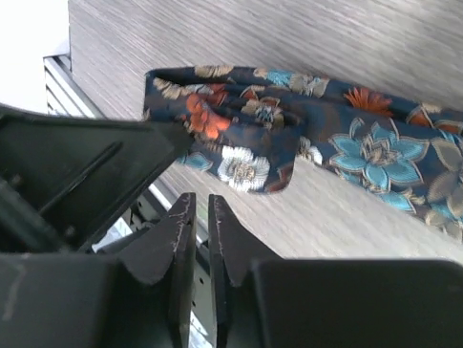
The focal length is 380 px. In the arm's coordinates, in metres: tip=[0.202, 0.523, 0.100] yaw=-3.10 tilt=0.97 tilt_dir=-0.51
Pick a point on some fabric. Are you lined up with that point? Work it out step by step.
Fabric: at (433, 162)
Going straight down, the gripper lands at: (259, 177)
Offset right in the picture ≈ 0.056 m
Offset up in the picture ≈ 0.018 m
Picture right, in the arm's axes = (cos(yaw), sin(yaw)) = (cos(-3.10), sin(-3.10)) = (-0.999, -0.042)
Picture up, in the arm's axes = (-sin(yaw), cos(yaw)) = (0.042, -0.999)
Move = offset right × picture right + offset up × picture up = 0.056 × (-0.999, -0.042) + 0.018 × (0.042, -0.999) = (-0.055, -0.020) m
Goal = tip + move = (0.202, 0.523) + (-0.055, -0.020) = (0.147, 0.503) m
Length of the move = √((-0.055)² + (-0.020)²) = 0.059 m
Lined up (within 0.02 m)? 0.059 ≥ 0.02, so no
